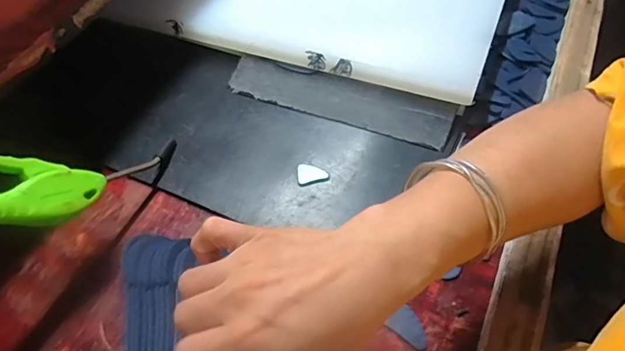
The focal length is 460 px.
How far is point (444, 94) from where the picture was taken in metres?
0.45

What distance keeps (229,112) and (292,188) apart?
0.12m

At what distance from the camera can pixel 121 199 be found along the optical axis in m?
0.44

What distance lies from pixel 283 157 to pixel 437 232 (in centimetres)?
24.1

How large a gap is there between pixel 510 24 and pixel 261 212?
36.7 cm

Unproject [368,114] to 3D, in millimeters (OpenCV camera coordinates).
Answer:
(57, -62, 471)

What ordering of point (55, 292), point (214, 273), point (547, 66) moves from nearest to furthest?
point (214, 273)
point (55, 292)
point (547, 66)

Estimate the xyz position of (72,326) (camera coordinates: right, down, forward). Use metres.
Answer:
(-0.194, 0.122, 0.375)

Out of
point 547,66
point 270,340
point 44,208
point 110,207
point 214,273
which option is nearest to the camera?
point 270,340

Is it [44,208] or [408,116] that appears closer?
[44,208]

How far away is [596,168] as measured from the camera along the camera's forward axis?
26.0 centimetres

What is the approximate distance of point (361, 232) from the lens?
23.6cm

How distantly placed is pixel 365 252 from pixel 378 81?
0.28 meters

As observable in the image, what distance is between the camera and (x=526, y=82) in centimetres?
49.1

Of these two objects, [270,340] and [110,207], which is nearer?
[270,340]

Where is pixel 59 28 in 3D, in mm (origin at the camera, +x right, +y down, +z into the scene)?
(-219, -128, 402)

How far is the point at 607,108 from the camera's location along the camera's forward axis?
265mm

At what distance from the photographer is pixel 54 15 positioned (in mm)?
404

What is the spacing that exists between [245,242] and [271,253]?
0.071ft

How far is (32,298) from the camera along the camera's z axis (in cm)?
39.0

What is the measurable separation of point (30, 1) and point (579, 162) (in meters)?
0.42

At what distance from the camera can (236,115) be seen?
1.600 feet

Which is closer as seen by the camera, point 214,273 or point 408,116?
point 214,273
